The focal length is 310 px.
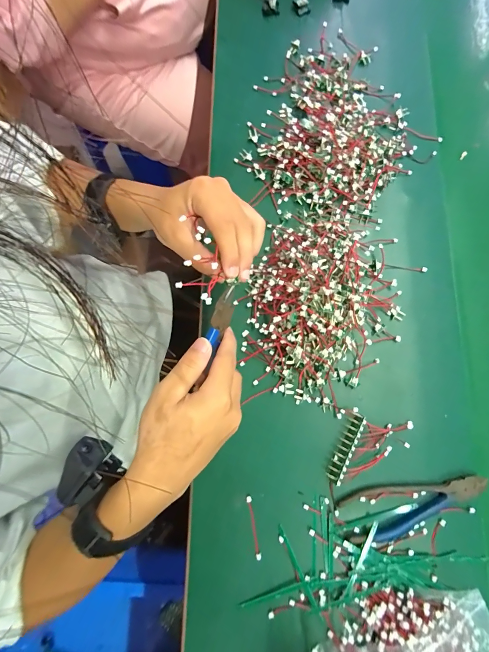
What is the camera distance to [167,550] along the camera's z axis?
0.650 meters

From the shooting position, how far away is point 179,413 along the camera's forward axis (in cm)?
23.6

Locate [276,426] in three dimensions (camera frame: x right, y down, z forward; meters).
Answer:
(0.035, 0.110, 0.340)

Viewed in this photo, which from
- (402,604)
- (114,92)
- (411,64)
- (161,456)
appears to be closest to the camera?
(161,456)

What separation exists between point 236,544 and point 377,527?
143mm

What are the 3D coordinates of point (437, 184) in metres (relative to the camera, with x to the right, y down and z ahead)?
(0.249, -0.182, 0.399)

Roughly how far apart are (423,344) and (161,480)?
302 mm

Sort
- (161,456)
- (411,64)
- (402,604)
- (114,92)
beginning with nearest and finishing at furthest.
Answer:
(161,456)
(402,604)
(114,92)
(411,64)

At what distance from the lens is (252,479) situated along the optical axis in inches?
12.94

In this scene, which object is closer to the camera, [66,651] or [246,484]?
[246,484]

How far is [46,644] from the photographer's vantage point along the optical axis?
636mm

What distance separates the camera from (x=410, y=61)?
2.014ft

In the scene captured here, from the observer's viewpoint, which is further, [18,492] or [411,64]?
[411,64]

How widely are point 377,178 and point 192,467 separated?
38.5 centimetres

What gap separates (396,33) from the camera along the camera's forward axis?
1.927ft

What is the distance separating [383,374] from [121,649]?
791 mm

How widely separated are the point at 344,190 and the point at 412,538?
38.6 centimetres

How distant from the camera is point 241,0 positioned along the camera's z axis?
1.527 feet

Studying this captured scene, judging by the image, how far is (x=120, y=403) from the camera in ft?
1.488

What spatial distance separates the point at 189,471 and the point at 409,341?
0.272 m

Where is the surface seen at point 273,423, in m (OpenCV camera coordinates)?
(0.032, 0.107, 0.340)

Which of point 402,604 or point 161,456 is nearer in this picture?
point 161,456

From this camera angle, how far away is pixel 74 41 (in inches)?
18.93
